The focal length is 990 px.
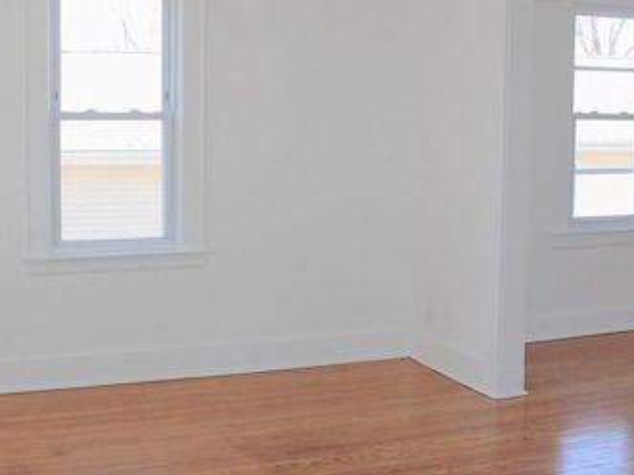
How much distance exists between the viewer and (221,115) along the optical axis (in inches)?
215

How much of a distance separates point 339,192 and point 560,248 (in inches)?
66.9

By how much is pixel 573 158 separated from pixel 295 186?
203 cm

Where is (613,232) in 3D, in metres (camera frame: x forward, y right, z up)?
(6.73, 1.99, 0.03)

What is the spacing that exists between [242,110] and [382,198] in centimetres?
102

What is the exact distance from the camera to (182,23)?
5.29m

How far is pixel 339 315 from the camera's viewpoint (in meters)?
5.90

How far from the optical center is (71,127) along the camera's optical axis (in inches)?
206

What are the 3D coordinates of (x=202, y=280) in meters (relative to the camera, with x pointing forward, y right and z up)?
(5.54, -0.64, -0.24)

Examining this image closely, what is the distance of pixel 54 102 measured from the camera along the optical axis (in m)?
5.16

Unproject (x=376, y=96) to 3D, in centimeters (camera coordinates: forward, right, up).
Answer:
(580, 35, 83)

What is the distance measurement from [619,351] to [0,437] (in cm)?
381

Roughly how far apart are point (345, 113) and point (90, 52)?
4.89ft

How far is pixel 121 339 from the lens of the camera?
5.42m

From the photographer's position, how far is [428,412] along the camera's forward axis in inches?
198

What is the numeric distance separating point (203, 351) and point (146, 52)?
169 centimetres

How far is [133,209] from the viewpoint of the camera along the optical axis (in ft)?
17.8

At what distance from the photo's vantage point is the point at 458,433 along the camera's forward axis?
4.73m
